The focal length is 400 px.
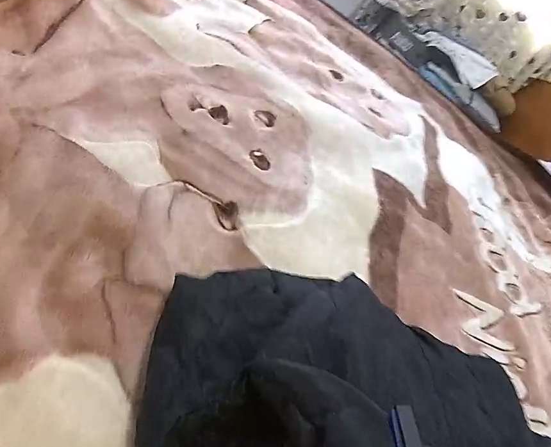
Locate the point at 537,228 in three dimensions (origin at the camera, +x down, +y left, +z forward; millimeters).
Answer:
(-19, -759, 977)

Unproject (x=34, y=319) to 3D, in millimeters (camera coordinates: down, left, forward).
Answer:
(60, 193, 262)

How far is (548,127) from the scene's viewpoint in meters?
1.38

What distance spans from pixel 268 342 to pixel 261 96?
1.356 feet

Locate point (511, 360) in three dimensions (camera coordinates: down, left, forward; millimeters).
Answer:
(224, -404, 558)

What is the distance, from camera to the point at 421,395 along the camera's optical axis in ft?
0.94

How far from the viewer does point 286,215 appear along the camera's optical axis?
479 millimetres

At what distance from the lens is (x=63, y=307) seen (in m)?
0.28

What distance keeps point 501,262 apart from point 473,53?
4.339 ft

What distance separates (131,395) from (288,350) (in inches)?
5.07

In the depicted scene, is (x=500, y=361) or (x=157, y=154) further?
(x=500, y=361)

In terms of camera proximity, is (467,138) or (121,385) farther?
(467,138)

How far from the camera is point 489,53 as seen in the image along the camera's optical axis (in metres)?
1.66

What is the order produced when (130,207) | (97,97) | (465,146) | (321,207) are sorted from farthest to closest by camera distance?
(465,146)
(321,207)
(97,97)
(130,207)

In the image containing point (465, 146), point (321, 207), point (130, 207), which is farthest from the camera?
point (465, 146)

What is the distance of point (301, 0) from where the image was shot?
97.6 cm

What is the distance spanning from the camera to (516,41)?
5.112 ft

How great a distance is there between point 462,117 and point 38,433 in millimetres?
1270

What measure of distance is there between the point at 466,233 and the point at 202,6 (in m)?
0.68

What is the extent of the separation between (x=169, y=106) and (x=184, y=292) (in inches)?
10.08

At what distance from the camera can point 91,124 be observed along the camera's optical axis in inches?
15.18

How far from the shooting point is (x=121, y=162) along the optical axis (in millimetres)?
379

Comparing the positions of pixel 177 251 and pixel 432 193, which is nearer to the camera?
pixel 177 251
